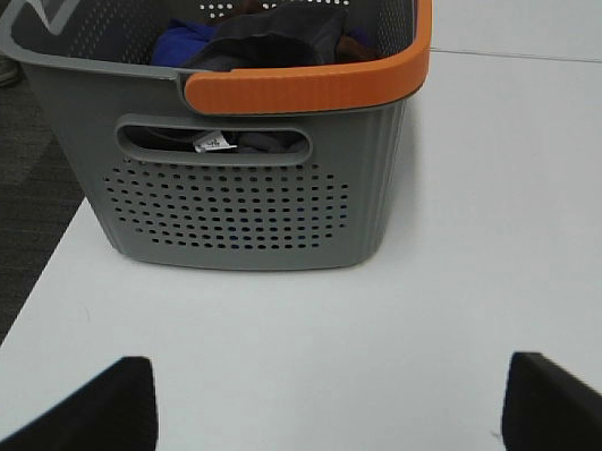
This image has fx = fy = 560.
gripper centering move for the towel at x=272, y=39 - 0.042 m left; 0.068 m up
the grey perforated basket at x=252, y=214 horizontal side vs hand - Left
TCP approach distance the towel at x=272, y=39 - 0.405 m
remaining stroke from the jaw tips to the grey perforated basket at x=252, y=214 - 0.282 m
